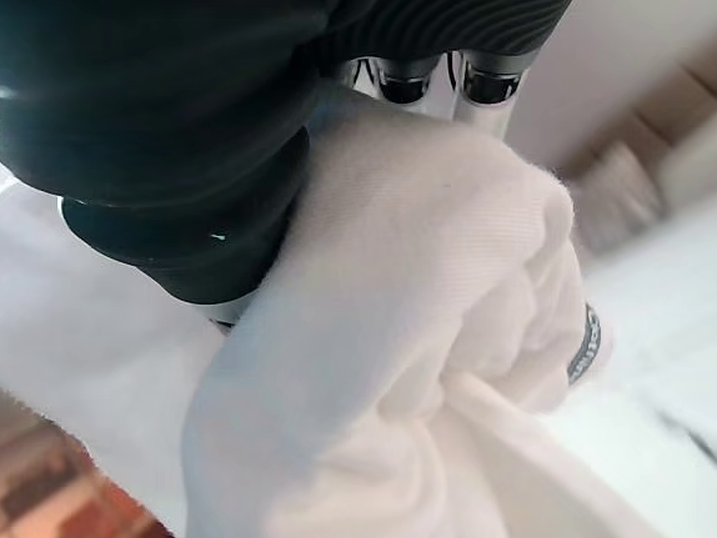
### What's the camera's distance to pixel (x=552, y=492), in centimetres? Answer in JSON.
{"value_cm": 10.9}

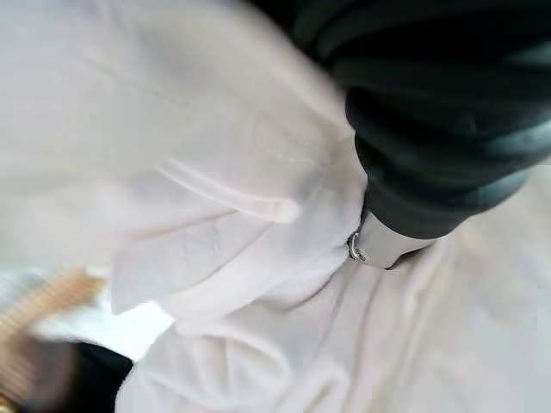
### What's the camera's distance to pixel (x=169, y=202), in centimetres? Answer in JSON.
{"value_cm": 8.5}

